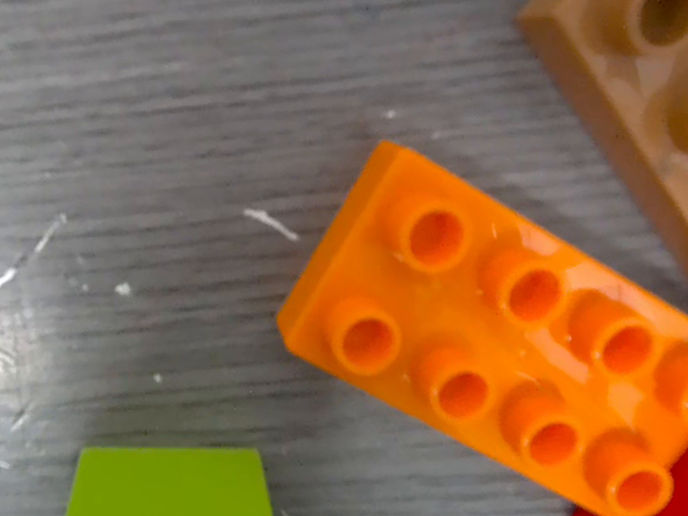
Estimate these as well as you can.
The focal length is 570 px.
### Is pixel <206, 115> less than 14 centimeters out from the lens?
Yes

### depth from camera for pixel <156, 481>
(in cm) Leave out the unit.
8.5

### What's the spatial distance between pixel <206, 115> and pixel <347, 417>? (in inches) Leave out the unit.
2.0

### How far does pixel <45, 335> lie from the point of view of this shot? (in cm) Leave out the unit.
8.2

